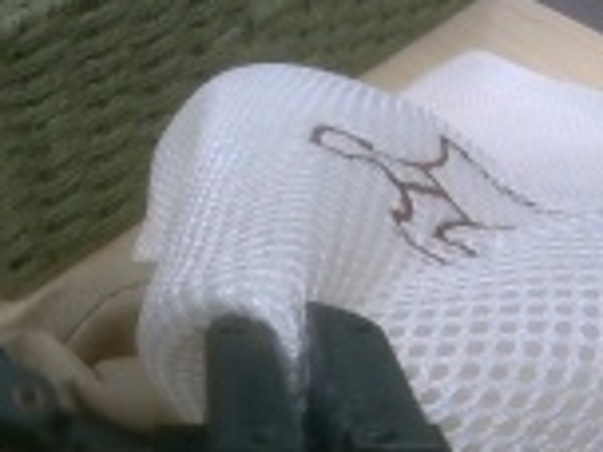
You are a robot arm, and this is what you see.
The point at x=279, y=378 and the point at x=466, y=13: which of them is farther from the lens? -> the point at x=466, y=13
What's the depth to the green woven basket at x=160, y=21? (Unit: inches) -> 13.0 in
So how far away from us is the point at x=549, y=17 in this picture? (Unit: inches) -> 20.9 in
i need the depth for the point at x=208, y=65
(Unit: inches) -> 14.5 in
How far is the point at x=196, y=255 from where the picture was taken? (Unit: inches) -> 5.0 in
How far is the point at x=196, y=255 located from the green woven basket at x=160, y=21? (Unit: inches) -> 8.8 in
Tell me if the point at x=362, y=354 is beyond 6.8 in from the camera. (yes/no) -> no
